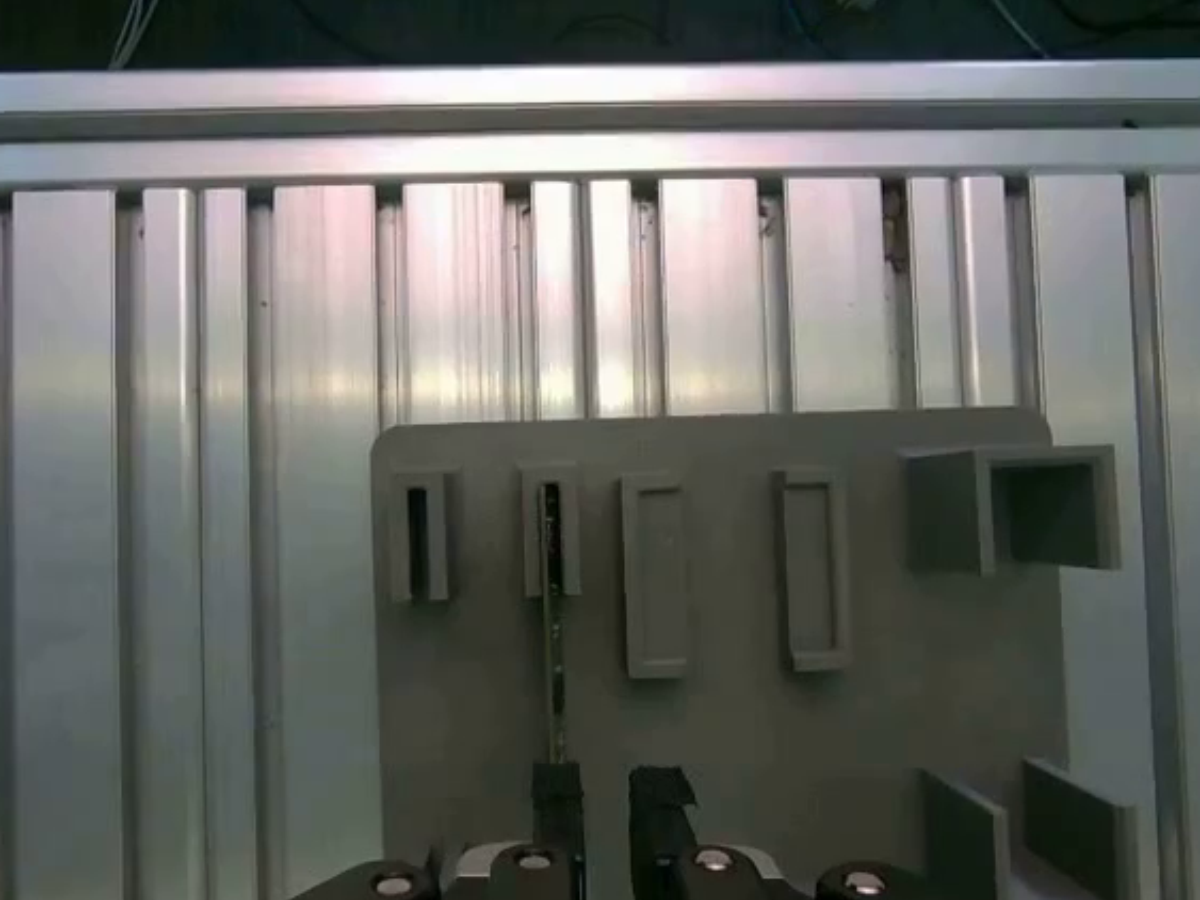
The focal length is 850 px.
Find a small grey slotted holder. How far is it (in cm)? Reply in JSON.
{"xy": [813, 600], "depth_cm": 24.3}
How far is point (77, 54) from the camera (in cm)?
109.4
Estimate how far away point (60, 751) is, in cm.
25.0
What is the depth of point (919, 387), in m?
0.264
